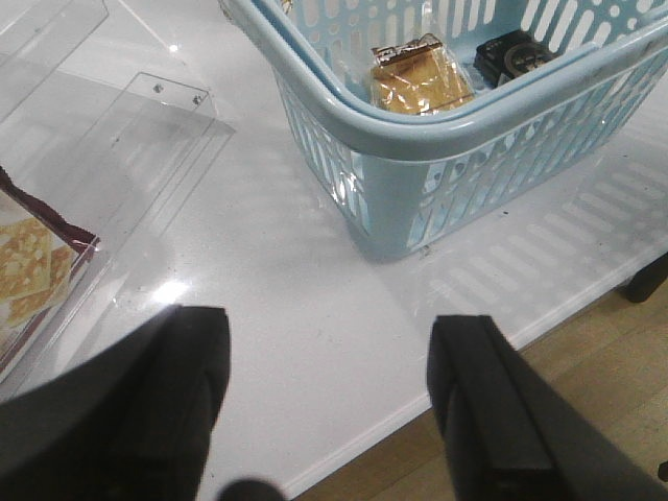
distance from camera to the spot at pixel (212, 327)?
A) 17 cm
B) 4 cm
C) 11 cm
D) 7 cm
C) 11 cm

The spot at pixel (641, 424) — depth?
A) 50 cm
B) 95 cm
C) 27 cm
B) 95 cm

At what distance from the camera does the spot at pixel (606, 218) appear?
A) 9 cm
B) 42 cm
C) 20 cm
B) 42 cm

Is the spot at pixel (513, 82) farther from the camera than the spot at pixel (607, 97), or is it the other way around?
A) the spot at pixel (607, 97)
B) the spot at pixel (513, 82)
A) the spot at pixel (607, 97)

